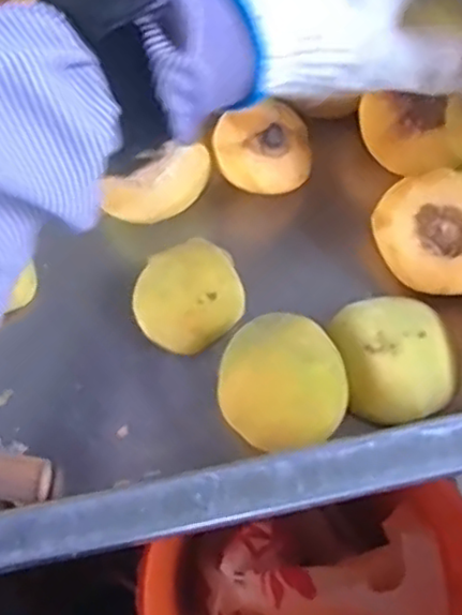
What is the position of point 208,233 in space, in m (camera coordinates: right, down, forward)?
(-0.013, -0.043, 0.414)

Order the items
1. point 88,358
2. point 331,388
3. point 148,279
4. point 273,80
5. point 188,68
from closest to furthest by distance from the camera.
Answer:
point 188,68
point 273,80
point 331,388
point 148,279
point 88,358

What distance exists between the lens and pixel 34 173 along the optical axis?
0.723 feet

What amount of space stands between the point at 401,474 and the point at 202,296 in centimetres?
12.4

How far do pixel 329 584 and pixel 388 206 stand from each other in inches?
12.61

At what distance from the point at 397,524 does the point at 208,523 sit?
0.316 m

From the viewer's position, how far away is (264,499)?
0.299 m

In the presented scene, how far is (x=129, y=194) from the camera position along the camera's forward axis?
36.4 cm

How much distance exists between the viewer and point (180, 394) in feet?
1.747

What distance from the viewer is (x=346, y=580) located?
55.0cm

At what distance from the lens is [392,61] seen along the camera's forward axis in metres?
0.308

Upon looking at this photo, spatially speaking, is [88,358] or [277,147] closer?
[277,147]

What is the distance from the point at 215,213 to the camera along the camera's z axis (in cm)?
41.0

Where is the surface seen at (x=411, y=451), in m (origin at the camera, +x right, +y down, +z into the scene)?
(0.073, 0.059, 0.303)

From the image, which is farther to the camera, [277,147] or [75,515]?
[277,147]

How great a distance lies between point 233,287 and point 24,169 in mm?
163

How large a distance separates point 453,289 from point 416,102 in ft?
0.320

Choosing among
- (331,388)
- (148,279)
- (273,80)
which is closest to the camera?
(273,80)

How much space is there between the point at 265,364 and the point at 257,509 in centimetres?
6.6

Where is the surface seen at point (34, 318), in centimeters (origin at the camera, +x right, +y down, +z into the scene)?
(-13.0, 0.7, 47.9)

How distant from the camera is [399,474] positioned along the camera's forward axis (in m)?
0.300

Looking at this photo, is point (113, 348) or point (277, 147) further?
point (113, 348)

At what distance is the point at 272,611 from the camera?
56.6 centimetres
